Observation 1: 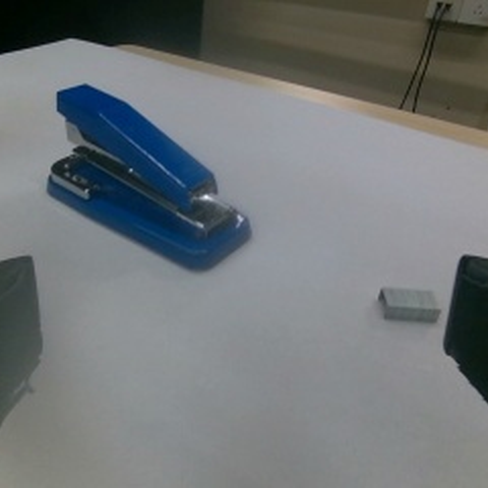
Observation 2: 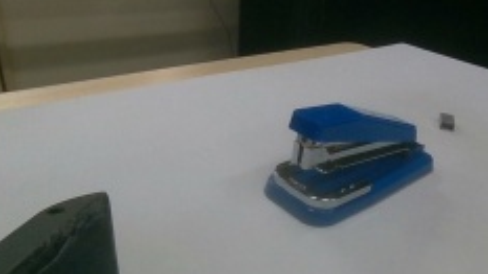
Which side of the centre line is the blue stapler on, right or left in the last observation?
right
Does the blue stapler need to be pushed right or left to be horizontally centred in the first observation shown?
right
